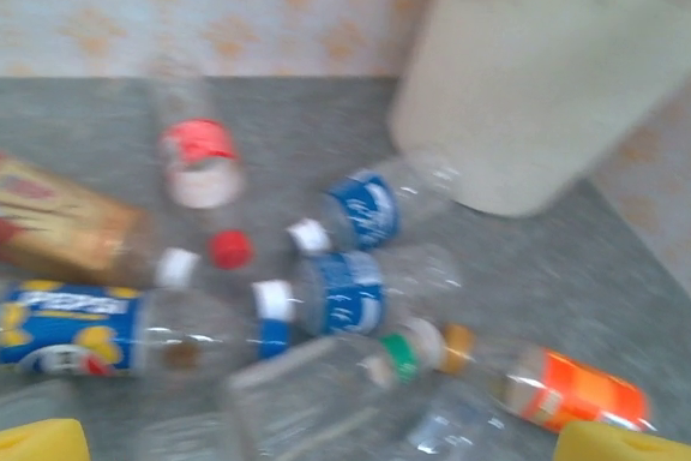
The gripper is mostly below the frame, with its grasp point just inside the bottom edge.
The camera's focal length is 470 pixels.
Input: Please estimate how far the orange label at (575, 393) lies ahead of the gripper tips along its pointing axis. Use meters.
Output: 0.198 meters
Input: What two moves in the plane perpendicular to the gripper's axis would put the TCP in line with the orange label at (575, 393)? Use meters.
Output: right 0.183 meters, down 0.155 meters
